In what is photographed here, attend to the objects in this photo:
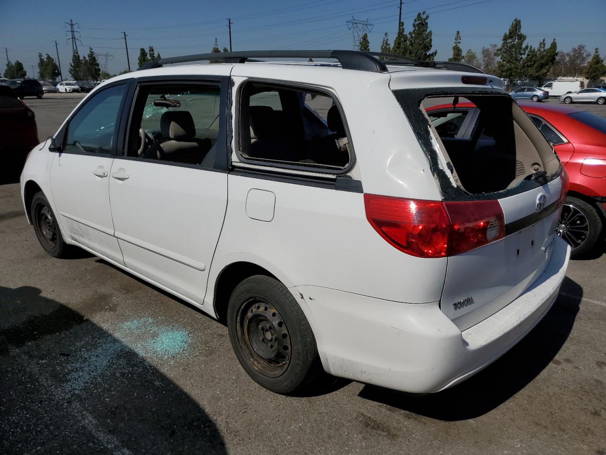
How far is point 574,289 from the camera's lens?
435cm

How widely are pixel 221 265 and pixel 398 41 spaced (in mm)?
55227

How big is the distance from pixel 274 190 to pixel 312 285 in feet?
1.74

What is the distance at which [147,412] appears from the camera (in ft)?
8.82

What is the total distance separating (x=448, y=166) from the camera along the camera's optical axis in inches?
87.0

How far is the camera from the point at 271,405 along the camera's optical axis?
9.04 feet

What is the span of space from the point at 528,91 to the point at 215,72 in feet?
161

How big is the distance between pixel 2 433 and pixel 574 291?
171 inches

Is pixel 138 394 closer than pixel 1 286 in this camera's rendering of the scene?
Yes

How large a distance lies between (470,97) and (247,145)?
1.36 meters

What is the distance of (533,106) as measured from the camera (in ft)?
17.7

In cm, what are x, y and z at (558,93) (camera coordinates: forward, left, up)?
(5109, -2682, 1402)

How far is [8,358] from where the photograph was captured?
10.5 ft

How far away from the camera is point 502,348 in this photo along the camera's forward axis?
243cm

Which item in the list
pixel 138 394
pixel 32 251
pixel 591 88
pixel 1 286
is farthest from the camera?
pixel 591 88

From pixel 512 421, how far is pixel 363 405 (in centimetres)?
80

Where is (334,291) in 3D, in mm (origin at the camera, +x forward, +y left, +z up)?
(2307, -151, -304)

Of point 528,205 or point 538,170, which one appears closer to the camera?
point 528,205

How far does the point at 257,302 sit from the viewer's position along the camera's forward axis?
2.79 meters

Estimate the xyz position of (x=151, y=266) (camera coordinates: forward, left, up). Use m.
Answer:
(3.50, 1.09, -0.28)

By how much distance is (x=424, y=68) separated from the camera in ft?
9.80

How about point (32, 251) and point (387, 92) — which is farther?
point (32, 251)

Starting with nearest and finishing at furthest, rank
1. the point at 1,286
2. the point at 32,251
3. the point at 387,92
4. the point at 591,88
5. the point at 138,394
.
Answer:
1. the point at 387,92
2. the point at 138,394
3. the point at 1,286
4. the point at 32,251
5. the point at 591,88
